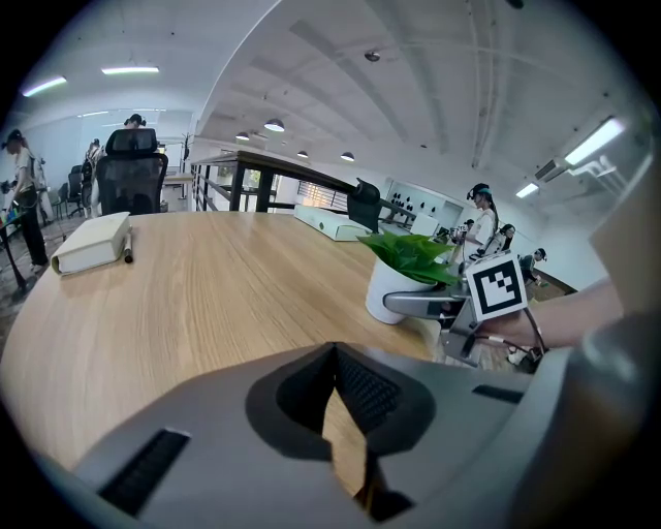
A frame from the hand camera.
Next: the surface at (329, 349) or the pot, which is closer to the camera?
The surface at (329, 349).
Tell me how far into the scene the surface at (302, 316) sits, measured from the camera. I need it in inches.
Roughly 9 inches.
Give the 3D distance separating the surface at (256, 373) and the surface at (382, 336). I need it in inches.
Roughly 8 inches.
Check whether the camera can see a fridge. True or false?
False.
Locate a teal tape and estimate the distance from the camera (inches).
No teal tape in view.
